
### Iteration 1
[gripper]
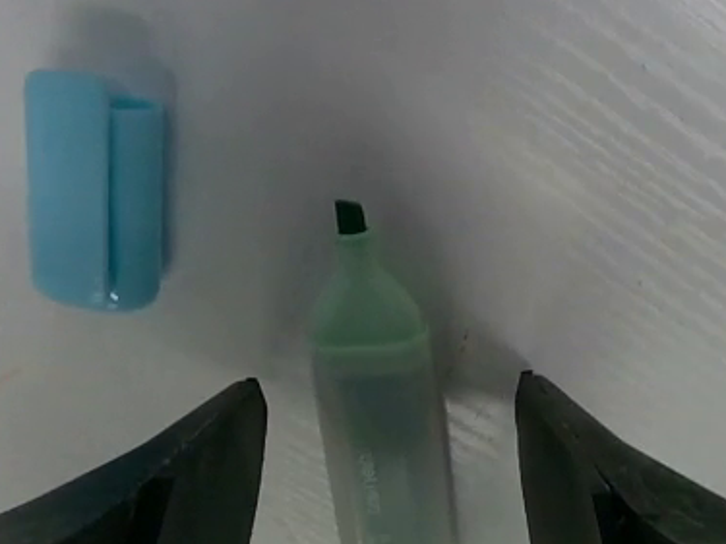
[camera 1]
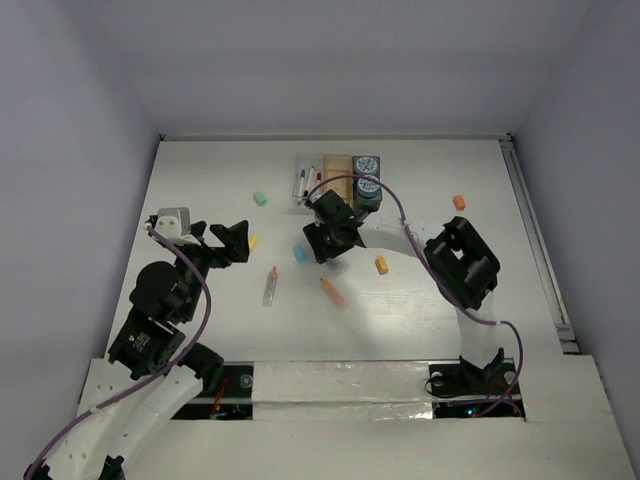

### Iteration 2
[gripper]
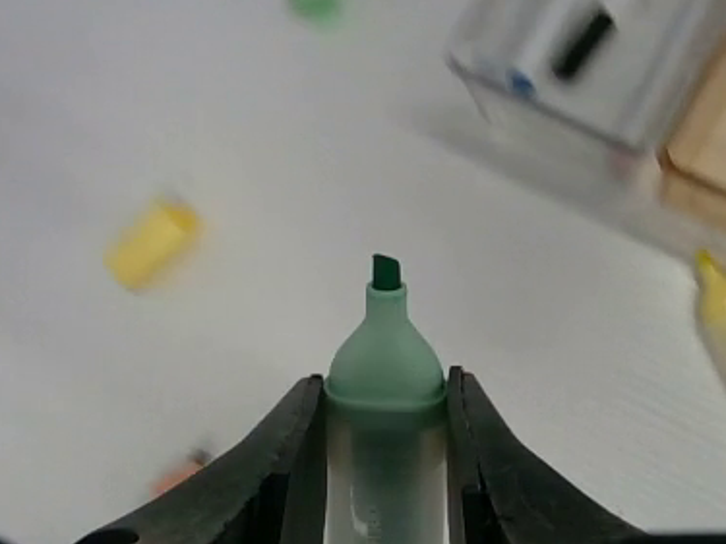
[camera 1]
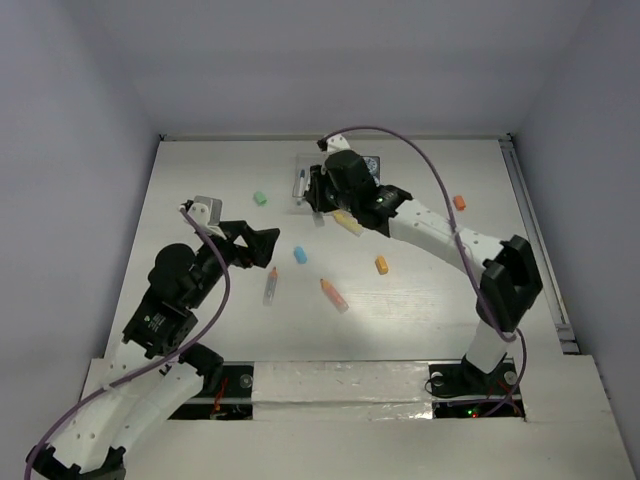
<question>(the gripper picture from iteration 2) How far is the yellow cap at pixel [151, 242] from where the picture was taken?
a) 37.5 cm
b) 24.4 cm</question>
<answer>a)</answer>
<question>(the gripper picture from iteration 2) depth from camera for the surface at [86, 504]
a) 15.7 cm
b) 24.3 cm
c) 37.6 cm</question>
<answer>c)</answer>
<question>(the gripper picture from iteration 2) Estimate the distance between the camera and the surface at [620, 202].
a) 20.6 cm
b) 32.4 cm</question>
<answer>b)</answer>
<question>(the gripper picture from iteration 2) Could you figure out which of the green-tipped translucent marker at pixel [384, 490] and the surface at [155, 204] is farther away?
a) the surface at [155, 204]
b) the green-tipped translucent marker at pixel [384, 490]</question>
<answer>a)</answer>
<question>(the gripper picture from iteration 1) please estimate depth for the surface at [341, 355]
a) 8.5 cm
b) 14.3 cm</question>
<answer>b)</answer>
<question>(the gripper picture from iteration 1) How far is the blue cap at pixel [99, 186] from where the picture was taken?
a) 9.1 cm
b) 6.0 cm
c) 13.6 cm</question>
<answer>c)</answer>
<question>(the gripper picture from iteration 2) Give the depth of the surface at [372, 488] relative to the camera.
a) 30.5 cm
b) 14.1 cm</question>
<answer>b)</answer>
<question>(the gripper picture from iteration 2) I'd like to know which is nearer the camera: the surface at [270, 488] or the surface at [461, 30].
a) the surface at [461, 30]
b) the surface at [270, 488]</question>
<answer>b)</answer>
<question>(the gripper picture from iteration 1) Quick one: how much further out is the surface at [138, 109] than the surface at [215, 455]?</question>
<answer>2.1 cm</answer>
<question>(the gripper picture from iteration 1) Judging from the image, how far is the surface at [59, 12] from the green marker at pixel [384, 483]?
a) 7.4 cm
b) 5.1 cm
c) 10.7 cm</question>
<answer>c)</answer>
